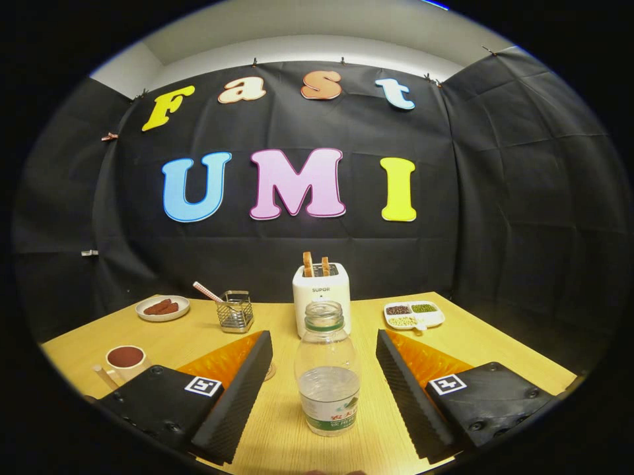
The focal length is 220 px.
Q1. Would pixel (234,358) be more than 20 centimetres from the camera in this shot?
A1. No

Q2. Quick one: depth of pixel (481,257) in centimetres?
A2. Approx. 72.5 centimetres

Q3. Pixel (486,204) and pixel (234,358): distance in centimetres?
A3. Approx. 100.2 centimetres

Q4. How big is the depth gap between pixel (437,107) and pixel (486,204) in centimetres?
A4. Approx. 10.9 centimetres

Q5. Please tell me the depth of pixel (269,166) as seen from the camera. Answer in centimetres.
A5. Approx. 75.8 centimetres

